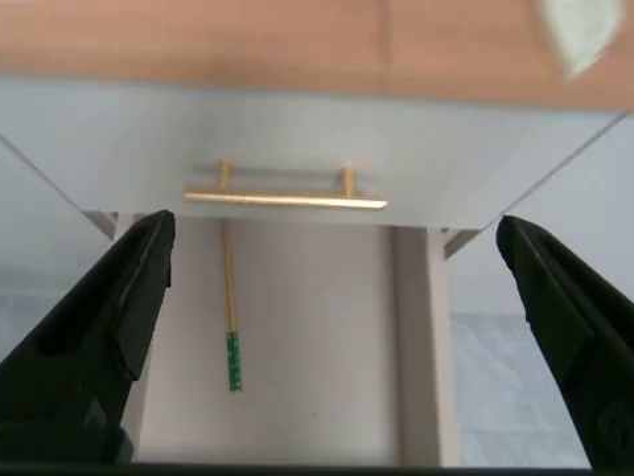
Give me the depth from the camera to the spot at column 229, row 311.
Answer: ~22.8 inches.
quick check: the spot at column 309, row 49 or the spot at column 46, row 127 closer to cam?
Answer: The spot at column 309, row 49.
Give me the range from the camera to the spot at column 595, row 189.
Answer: ~14.2 inches.
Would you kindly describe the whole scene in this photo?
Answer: The camera looks down on a white cabinet with a wooden top and a gold-coloured bar handle, with an open drawer below. Inside the drawer lies a thin stick with a green patterned end. Two black gripper fingers reach in from the left and right sides, and a grey floor shows beside the drawer.
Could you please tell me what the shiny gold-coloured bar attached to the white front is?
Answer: It is a handle.
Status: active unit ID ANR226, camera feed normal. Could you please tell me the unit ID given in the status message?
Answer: The unit ID is ANR226.
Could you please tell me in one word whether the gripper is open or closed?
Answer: Open
